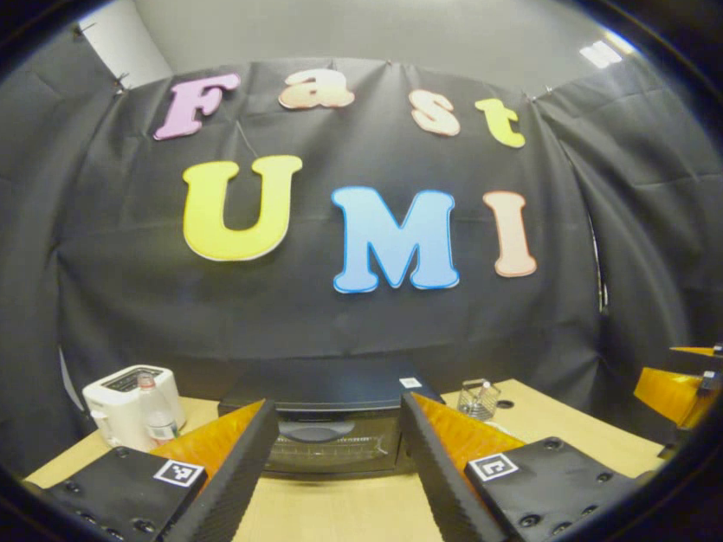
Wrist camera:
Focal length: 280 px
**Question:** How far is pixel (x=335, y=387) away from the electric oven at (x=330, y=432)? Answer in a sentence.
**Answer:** From pixel (x=335, y=387) to the electric oven at (x=330, y=432) it is 114 mm.

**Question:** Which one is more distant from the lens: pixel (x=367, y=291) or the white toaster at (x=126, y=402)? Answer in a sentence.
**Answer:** Between pixel (x=367, y=291) and the white toaster at (x=126, y=402), the object deeper in the scene is pixel (x=367, y=291).

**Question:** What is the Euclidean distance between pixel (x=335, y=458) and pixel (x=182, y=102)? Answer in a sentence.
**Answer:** The estimated distance from pixel (x=182, y=102) to pixel (x=335, y=458) is 1272 mm.

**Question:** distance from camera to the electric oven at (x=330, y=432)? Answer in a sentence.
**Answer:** The camera is separated from the electric oven at (x=330, y=432) by 324 mm.

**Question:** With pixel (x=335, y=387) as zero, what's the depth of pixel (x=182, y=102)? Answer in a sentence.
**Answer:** The range offset of pixel (x=182, y=102) beyond pixel (x=335, y=387) is 241 mm.

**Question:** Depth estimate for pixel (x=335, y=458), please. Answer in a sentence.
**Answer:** The depth at pixel (x=335, y=458) is 362 mm.

